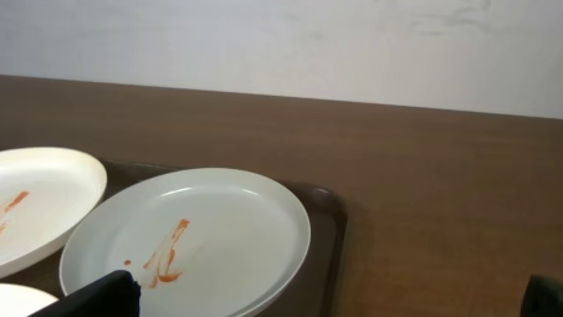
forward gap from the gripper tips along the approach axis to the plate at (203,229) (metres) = 0.219
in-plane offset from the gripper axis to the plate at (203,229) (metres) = 0.111 left, then 0.143 down
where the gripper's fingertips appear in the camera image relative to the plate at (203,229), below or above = below
